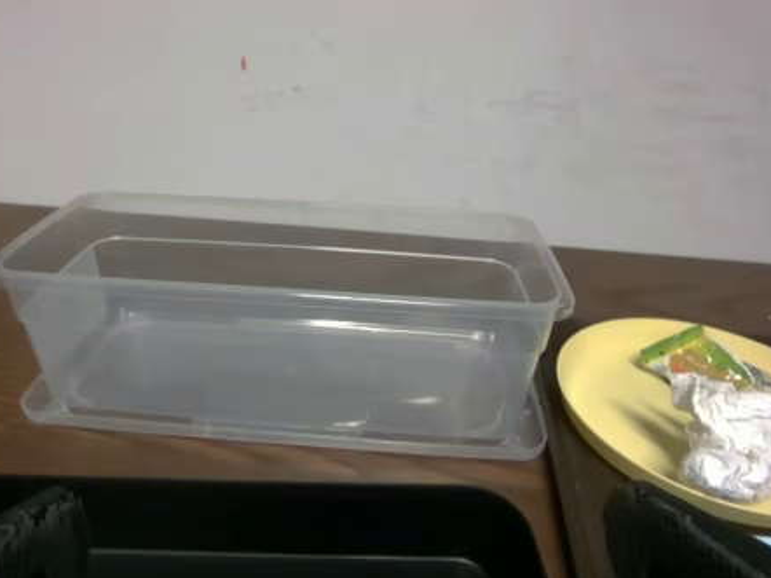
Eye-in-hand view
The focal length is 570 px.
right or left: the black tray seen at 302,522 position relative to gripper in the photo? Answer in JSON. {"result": "left"}
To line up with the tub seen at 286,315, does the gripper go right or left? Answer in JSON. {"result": "left"}
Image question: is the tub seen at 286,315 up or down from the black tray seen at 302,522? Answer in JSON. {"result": "up"}
